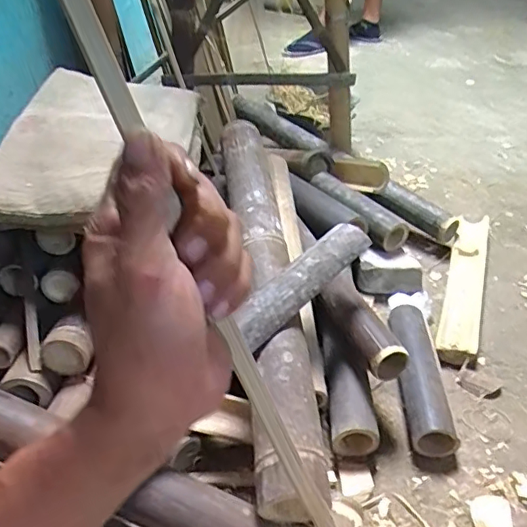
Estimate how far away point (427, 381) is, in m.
0.835
